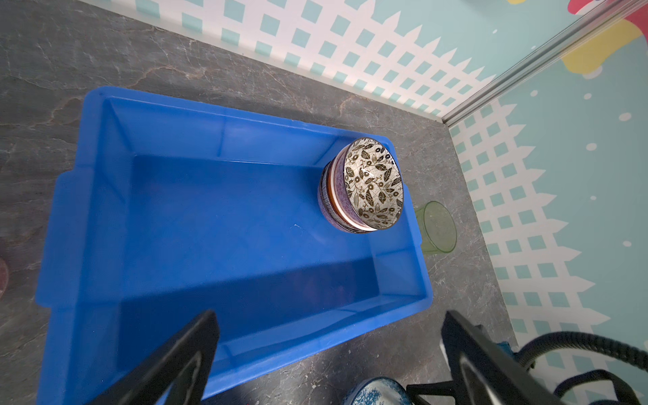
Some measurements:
Which border of the image, right or left, is nearer to the green cup? right
If this photo were flipped left to right, which half would the green cup appear in, right or left? left
